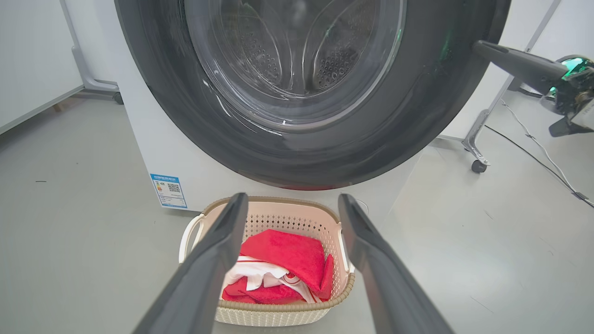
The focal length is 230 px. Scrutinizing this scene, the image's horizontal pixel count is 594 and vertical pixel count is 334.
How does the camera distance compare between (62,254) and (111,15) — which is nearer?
(111,15)

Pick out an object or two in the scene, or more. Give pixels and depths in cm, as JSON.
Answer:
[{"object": "blue label", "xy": [168, 190], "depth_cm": 48.1}, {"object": "washing machine", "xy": [152, 152], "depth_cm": 41.8}]

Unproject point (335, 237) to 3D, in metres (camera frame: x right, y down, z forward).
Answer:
(0.060, 0.098, 0.367)

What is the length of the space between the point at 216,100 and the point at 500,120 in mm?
1686

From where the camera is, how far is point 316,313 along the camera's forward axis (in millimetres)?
293

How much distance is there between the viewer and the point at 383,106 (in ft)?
1.05

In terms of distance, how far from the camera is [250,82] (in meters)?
0.34

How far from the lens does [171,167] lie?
43.9cm

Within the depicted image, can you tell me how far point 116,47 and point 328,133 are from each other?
31.4cm

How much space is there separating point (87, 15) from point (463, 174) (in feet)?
4.79

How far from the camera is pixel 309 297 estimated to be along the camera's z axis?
328 mm

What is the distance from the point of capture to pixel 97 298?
340mm

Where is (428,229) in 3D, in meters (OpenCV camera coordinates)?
(0.348, 0.141, 0.601)

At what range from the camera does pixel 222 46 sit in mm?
312

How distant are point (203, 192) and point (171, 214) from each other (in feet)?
0.36

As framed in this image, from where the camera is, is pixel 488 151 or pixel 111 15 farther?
pixel 488 151

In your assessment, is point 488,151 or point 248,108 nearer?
point 248,108

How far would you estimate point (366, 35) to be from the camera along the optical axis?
29.3 centimetres
